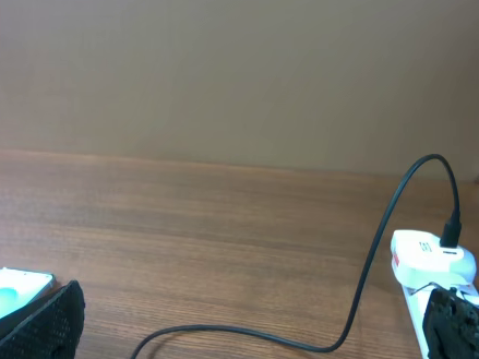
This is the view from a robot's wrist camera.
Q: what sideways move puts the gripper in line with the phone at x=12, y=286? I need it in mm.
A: left: 241 millimetres
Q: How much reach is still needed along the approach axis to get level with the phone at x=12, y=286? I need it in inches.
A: 7.7 inches
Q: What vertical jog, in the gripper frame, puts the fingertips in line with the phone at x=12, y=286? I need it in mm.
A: down: 173 millimetres
